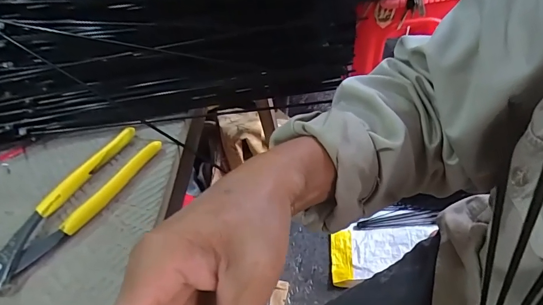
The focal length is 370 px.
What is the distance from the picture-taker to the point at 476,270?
373mm

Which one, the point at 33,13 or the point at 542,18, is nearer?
the point at 542,18

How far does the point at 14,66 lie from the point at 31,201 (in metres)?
0.14

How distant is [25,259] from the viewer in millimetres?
304

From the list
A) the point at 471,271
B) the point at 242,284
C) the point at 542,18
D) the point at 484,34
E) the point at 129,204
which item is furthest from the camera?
the point at 471,271

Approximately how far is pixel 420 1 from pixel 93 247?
0.95m

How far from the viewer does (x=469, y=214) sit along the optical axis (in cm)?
44.1

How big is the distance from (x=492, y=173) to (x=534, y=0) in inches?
5.06

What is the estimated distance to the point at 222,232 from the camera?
0.522 feet

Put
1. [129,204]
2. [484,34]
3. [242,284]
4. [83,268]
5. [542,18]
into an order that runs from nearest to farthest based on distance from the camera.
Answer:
[242,284], [542,18], [484,34], [83,268], [129,204]

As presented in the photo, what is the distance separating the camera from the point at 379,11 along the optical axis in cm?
100.4

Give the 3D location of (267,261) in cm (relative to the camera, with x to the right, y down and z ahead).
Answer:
(-0.1, 4.7, 15.9)

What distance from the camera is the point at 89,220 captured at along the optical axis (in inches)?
12.89

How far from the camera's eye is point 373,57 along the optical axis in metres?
1.07

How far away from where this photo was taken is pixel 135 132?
0.38 meters

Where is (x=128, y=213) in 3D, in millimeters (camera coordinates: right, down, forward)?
(-119, 52, 326)

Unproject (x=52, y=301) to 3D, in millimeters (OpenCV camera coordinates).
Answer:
(-160, 110, 289)

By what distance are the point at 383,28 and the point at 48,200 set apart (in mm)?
946

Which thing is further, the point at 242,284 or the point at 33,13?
the point at 33,13

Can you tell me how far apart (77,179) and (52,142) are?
0.08 meters

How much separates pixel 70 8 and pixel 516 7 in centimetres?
39.9

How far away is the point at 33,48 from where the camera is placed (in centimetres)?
39.6

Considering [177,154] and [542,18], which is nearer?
[542,18]
